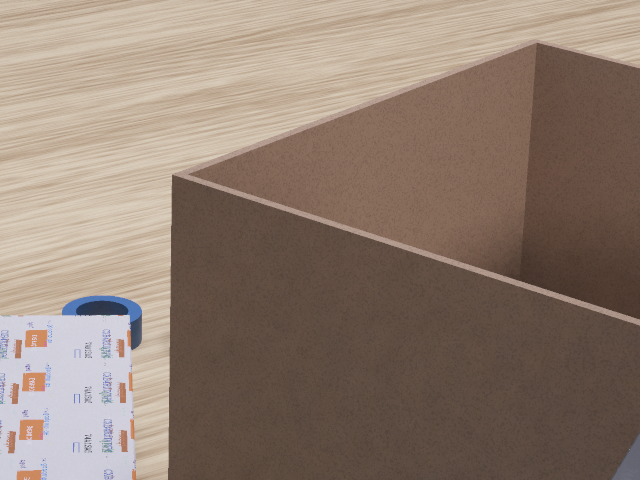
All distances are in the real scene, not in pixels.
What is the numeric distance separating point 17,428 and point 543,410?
12.51 inches

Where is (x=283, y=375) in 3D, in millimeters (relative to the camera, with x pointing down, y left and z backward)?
(62, 17, -1053)

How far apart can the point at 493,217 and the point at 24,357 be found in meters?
0.27

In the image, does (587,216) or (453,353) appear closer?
(453,353)

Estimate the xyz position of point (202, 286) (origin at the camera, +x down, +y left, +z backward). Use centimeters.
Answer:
(2.1, 5.4, -107.0)

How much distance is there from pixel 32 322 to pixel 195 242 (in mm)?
248

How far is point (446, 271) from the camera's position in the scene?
3.202 feet

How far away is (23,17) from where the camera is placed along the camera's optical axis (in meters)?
2.05

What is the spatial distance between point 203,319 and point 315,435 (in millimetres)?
77

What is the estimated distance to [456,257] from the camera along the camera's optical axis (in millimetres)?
1268

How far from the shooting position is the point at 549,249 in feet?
4.30

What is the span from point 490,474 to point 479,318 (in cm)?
7.0

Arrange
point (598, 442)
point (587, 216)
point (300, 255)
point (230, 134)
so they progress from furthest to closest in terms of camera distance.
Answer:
point (230, 134) → point (587, 216) → point (300, 255) → point (598, 442)

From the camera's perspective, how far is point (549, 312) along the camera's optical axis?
0.95 metres

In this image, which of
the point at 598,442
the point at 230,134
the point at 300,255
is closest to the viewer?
the point at 598,442

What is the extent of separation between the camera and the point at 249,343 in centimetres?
106.1

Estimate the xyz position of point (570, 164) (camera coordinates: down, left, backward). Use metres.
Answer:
(-0.042, -0.139, -1.285)

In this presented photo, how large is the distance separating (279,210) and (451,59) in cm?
97.4

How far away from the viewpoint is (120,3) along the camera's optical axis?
210.4 centimetres

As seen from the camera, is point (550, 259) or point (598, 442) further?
point (550, 259)

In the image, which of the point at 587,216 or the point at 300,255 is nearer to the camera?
the point at 300,255

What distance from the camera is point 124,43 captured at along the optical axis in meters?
1.99

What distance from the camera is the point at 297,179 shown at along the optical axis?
1132mm
